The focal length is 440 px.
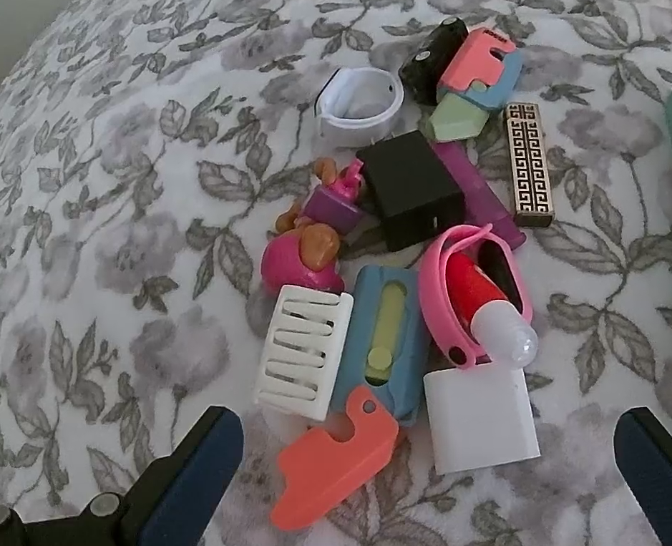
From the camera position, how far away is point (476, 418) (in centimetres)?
15.9

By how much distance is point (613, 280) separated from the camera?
0.19m

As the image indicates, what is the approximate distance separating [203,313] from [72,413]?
119 mm

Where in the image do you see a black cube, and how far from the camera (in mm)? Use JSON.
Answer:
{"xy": [414, 198], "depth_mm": 203}

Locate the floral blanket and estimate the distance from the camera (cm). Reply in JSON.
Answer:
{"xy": [71, 259], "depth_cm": 29.1}

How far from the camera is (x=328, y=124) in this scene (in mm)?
246

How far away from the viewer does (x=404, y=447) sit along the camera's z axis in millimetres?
185

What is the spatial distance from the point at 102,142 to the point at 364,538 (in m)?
0.36

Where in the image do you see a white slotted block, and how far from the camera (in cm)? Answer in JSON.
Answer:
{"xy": [301, 350], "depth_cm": 17.3}

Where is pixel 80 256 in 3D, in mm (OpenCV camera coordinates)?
(-193, -13, 289)

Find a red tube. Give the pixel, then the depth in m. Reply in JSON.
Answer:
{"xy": [475, 288], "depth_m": 0.169}

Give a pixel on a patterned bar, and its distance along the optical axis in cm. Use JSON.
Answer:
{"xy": [530, 164], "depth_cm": 21.3}

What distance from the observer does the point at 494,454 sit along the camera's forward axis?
0.496 feet

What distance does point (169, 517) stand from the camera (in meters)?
0.07

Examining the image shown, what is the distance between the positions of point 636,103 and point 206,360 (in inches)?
12.42

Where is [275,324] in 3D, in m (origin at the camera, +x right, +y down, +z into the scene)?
(-0.025, 0.021, 0.179)

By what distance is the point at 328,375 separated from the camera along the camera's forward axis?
0.16 m

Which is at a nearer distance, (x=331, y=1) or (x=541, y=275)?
(x=541, y=275)

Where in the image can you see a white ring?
(361, 103)

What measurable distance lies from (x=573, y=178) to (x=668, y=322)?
0.322 ft

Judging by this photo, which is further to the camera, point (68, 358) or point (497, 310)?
point (68, 358)

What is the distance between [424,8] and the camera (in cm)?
31.5

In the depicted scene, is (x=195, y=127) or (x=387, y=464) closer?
(x=387, y=464)
